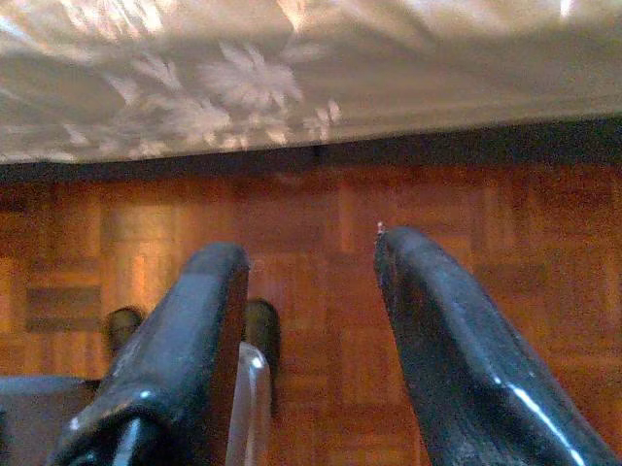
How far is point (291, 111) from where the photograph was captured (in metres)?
0.425

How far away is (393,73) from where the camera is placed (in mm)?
357

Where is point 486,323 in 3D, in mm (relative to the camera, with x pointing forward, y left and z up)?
(60, -28, -15)

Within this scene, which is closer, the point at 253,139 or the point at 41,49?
the point at 41,49

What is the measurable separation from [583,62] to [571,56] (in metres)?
0.017

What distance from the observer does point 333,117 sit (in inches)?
17.21

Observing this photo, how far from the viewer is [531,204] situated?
2.297 ft

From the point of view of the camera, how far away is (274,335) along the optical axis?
25.84 inches

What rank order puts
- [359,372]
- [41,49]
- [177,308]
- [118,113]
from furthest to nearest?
[359,372], [118,113], [41,49], [177,308]

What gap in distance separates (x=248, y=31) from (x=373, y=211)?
0.435m

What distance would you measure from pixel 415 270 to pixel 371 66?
316 mm

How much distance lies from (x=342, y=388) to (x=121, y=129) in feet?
1.738

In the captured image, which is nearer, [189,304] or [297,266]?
[189,304]

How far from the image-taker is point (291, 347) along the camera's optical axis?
67.9 cm

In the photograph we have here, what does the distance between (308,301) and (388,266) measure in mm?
600

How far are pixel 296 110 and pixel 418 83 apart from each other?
0.129 meters

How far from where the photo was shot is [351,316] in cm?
68.1

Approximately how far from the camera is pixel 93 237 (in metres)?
0.688

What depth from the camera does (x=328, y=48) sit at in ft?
1.071

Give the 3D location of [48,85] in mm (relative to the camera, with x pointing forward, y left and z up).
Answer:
(348, 231, 130)

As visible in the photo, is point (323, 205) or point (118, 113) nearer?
point (118, 113)

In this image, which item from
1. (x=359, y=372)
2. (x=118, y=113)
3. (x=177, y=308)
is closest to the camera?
(x=177, y=308)

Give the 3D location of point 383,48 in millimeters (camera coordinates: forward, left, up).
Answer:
(326, -64, 154)
